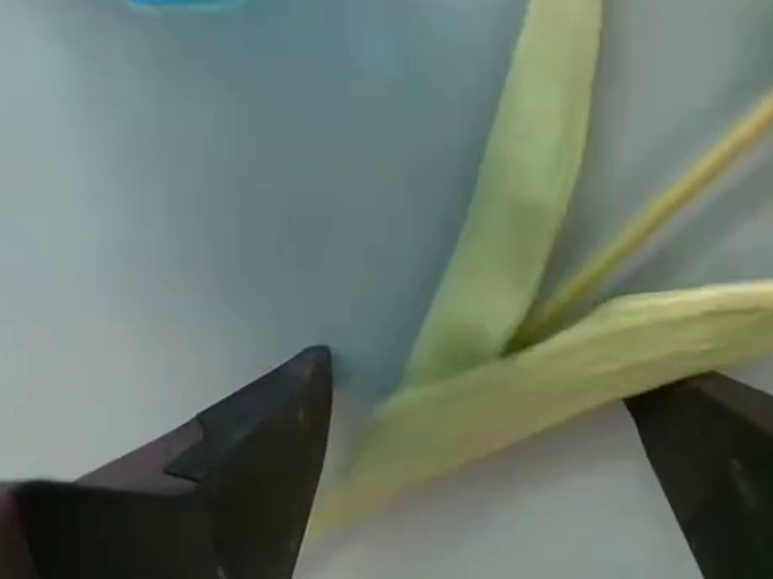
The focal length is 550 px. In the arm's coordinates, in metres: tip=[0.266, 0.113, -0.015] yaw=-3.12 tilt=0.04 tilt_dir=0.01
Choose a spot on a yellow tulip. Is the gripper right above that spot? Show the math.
Yellow tulip: pixel (600, 337)
Going straight down, the gripper lands at: (496, 370)
Error right in the image: about 0.015 m
Error up in the image: about 0.016 m
Image right, in the arm's axes = (cos(yaw), sin(yaw)) = (cos(-3.12), sin(-3.12)) = (-1.000, -0.022)
Image up, in the arm's axes = (-sin(yaw), cos(yaw)) = (0.022, -1.000)
Move = error right * image right + error up * image up = 0.015 * (-1.000, -0.022) + 0.016 * (0.022, -1.000) = (-0.015, -0.016) m
Goal = tip + move = (0.266, 0.113) + (-0.015, -0.016) = (0.251, 0.097) m
Distance to move = sqrt((-0.015)^2 + (-0.016)^2) = 0.022 m
Lined up (within 0.02 m)? 0.022 >= 0.02, so no
